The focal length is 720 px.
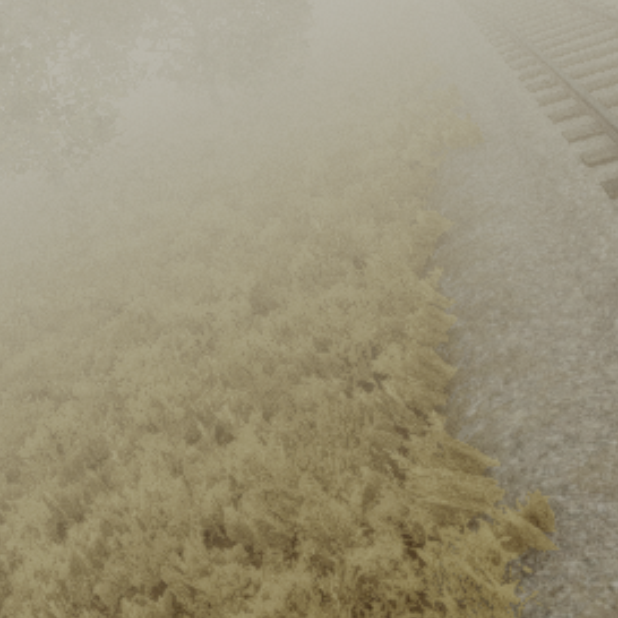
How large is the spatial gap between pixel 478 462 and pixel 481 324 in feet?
5.80

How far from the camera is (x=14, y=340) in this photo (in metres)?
10.7

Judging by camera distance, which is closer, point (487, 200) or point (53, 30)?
point (487, 200)

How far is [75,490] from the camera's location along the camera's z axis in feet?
21.8

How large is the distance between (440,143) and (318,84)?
39.5 ft

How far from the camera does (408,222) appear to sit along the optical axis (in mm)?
10305

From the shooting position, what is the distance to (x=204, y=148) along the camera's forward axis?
18.2 m

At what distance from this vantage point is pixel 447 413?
5.99 metres

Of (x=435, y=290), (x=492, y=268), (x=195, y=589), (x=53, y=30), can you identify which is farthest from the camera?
(x=53, y=30)

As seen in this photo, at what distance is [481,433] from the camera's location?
5347 millimetres

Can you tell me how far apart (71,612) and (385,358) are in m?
3.10

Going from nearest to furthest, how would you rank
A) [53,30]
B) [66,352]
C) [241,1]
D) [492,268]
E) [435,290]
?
1. [492,268]
2. [435,290]
3. [66,352]
4. [53,30]
5. [241,1]

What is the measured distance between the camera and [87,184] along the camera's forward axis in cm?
1946

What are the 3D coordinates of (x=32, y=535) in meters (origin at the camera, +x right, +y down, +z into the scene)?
(-2.39, 1.90, 6.21)

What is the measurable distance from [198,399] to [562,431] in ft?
11.6

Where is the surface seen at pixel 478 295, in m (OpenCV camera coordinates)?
(1.51, -0.17, 6.98)

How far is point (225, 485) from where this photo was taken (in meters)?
5.99

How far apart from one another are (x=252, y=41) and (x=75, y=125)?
6.47 m

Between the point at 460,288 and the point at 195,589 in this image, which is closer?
the point at 195,589

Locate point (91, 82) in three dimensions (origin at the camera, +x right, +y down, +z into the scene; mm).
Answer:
(-5442, -5667, 16955)

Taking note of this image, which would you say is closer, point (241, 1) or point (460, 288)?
point (460, 288)

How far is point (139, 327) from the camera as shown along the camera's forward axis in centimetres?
885

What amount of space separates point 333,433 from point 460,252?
2978 millimetres
